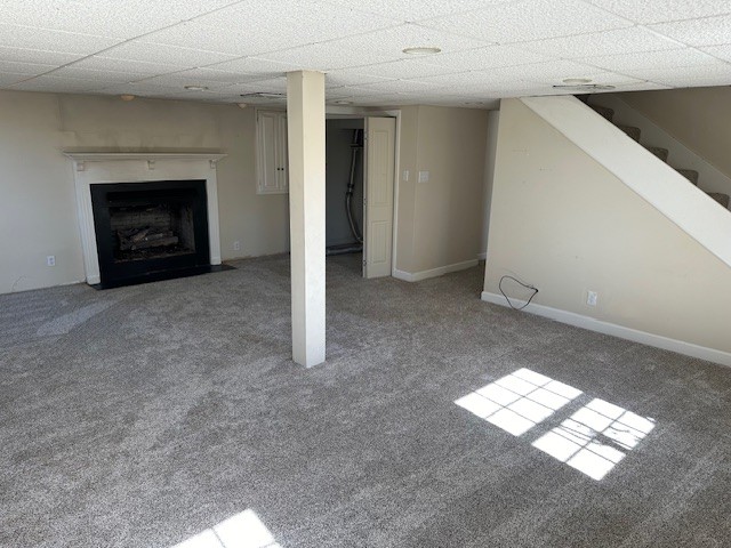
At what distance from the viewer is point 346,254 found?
24.5ft

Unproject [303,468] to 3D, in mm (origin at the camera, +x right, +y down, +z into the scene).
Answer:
(-316, 989, 2570)

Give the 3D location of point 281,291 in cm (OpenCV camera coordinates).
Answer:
(-92, 19, 557)

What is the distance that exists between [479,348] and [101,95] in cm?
462

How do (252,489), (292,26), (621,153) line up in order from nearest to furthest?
(292,26)
(252,489)
(621,153)

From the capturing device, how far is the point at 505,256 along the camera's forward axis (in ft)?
17.1

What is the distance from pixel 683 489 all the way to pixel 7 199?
6.03 m

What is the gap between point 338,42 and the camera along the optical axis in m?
2.32

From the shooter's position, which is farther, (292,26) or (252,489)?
(252,489)

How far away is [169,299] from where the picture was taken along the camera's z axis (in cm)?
521

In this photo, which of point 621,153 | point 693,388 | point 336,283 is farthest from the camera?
point 336,283

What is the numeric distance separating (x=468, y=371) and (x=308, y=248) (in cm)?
148

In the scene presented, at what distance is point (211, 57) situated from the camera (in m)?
2.75

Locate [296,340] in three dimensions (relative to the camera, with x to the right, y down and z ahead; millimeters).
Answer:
(-517, 500, 3785)

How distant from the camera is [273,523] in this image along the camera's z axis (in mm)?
2197

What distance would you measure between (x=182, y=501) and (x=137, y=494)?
23 cm

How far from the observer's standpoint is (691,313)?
4047mm

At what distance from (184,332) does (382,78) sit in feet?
8.70

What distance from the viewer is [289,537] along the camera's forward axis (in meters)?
2.12

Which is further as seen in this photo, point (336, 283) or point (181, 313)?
point (336, 283)

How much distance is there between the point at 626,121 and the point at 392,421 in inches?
168

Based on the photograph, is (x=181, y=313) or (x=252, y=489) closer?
(x=252, y=489)

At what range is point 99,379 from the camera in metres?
3.48
